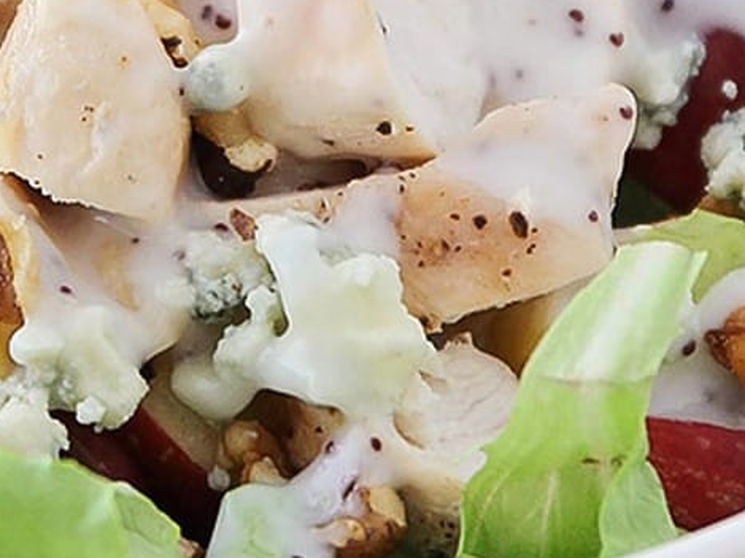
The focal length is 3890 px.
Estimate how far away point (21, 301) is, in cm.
37.0
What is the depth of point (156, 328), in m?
0.376
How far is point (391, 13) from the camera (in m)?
0.387
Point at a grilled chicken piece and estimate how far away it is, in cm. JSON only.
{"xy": [493, 207], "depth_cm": 38.1}
